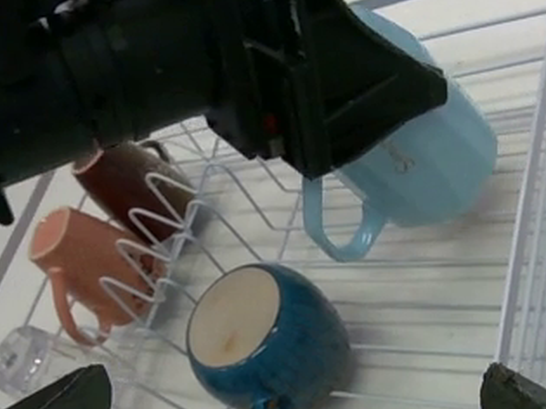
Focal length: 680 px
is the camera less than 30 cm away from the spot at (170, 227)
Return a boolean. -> false
